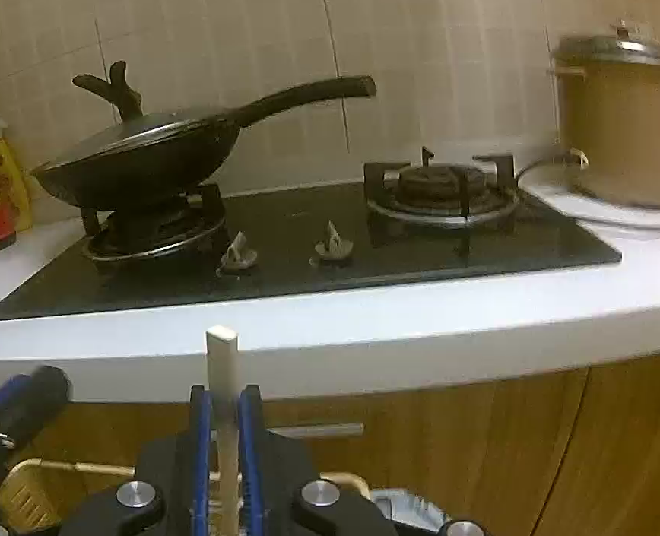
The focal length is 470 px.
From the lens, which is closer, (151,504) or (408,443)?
(151,504)

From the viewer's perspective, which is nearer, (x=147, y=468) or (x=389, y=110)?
(x=147, y=468)

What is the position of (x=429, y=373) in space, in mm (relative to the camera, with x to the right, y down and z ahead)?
(82, 82, 362)

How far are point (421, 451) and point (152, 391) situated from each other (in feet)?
0.83

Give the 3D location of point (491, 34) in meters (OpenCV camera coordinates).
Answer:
(0.335, -0.444, 0.794)

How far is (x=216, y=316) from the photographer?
1.329ft

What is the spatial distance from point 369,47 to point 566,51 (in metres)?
0.37

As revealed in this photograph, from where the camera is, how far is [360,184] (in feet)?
2.58

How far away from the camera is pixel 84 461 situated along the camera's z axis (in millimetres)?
427

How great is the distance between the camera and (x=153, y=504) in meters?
0.07

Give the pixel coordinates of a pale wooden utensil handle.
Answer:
(222,355)

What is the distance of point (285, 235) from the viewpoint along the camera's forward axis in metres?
0.57

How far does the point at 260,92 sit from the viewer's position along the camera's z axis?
0.83 meters

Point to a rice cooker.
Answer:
[621,122]

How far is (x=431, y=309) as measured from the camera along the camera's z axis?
38.4 cm

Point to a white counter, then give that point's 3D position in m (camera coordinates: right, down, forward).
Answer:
(379, 328), at (0.039, 0.047, 0.364)

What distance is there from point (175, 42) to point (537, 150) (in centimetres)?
73.8

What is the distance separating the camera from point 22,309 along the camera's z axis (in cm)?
44.9

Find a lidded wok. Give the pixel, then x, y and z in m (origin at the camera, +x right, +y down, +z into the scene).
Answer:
[150,161], at (-0.203, -0.126, 0.504)

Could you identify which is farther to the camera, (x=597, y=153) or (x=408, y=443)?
(x=597, y=153)

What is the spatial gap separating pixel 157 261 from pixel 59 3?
0.65 meters
